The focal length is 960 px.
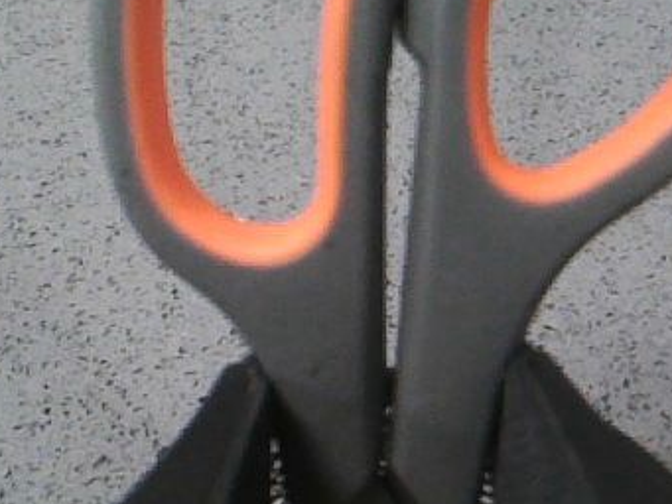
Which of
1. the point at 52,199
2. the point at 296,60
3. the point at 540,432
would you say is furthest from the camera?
the point at 296,60

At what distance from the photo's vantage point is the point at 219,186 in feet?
1.027

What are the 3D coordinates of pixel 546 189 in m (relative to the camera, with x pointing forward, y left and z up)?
(0.093, -0.021, 0.006)

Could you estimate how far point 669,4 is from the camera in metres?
0.357

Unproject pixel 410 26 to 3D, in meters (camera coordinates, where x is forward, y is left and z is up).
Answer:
(0.089, -0.007, 0.021)

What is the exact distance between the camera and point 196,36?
36.5 centimetres

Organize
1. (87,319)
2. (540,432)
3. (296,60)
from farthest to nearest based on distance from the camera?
(296,60)
(87,319)
(540,432)

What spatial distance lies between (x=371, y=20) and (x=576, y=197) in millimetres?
26

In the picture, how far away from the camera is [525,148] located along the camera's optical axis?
31.3cm

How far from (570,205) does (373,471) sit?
35 mm

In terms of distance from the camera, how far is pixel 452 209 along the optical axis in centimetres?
9.3

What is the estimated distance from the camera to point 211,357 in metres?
0.270

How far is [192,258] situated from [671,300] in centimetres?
20.6

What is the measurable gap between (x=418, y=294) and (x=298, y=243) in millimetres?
13

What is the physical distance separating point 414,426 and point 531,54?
0.266 m

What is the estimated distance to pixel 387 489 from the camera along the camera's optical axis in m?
0.105

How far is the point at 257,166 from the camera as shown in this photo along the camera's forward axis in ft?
1.042

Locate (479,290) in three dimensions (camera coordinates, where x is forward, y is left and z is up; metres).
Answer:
(0.096, -0.014, -0.004)

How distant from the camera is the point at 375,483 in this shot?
0.104 metres

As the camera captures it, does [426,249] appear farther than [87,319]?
No

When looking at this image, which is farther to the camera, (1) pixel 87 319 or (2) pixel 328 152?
(1) pixel 87 319

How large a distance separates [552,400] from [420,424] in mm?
15

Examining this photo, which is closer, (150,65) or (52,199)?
(150,65)
